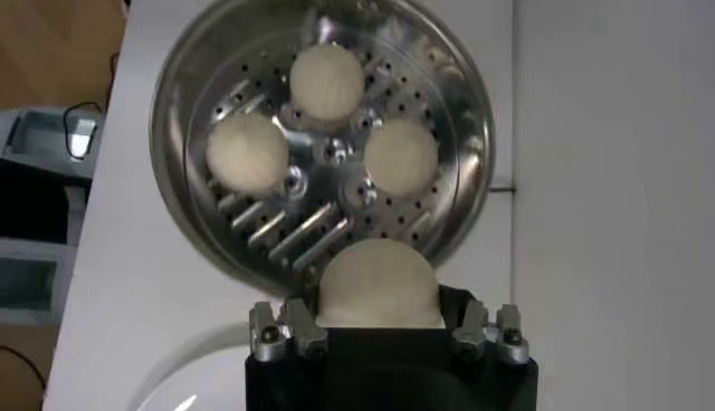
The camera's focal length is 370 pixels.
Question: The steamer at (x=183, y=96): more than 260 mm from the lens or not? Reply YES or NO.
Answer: YES

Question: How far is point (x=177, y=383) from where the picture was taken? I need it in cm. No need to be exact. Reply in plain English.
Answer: Measured from the camera, point (x=177, y=383) is 44 cm away.

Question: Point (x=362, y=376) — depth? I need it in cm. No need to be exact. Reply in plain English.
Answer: The range from the camera to point (x=362, y=376) is 13 cm.

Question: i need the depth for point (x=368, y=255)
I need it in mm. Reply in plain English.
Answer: Point (x=368, y=255) has a depth from the camera of 229 mm.

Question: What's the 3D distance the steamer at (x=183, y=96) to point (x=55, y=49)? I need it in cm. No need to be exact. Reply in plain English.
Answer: The real-world distance between the steamer at (x=183, y=96) and point (x=55, y=49) is approximately 134 cm.

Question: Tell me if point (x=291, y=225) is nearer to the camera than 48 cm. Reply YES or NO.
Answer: YES

